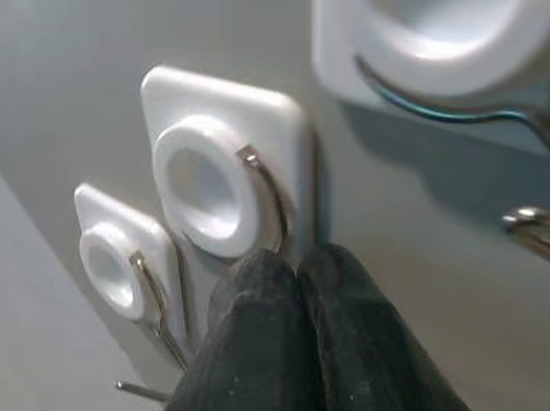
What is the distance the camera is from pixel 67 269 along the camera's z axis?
8.22 inches

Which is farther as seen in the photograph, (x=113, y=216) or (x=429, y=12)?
(x=113, y=216)

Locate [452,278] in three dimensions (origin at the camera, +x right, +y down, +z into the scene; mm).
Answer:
(28, 12, 93)

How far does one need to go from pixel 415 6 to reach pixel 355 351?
0.139 ft

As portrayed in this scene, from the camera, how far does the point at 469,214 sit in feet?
0.281

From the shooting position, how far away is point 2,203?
0.748ft

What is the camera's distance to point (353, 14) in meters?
0.078

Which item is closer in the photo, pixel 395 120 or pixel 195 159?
pixel 395 120

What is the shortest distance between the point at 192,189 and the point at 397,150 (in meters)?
0.049

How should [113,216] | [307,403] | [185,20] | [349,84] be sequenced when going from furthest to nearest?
1. [113,216]
2. [185,20]
3. [349,84]
4. [307,403]

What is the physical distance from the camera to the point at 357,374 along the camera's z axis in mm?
64

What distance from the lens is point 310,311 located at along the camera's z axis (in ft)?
0.265

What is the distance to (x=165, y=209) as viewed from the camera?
0.438 ft

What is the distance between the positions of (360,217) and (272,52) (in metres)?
0.032

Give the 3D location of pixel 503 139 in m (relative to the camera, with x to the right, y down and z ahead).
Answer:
(0.028, -0.008, 0.073)

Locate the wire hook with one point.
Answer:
(279,203)

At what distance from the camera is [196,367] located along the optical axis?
0.066m

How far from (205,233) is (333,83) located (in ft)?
0.156
